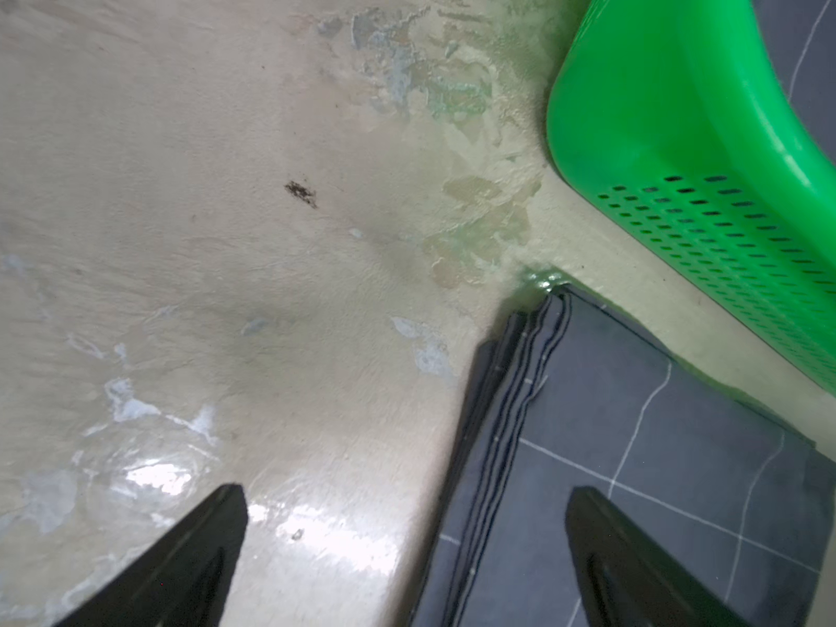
gripper move toward the green basket seen at (682,144)	right 82 mm / up 81 mm / forward 53 mm
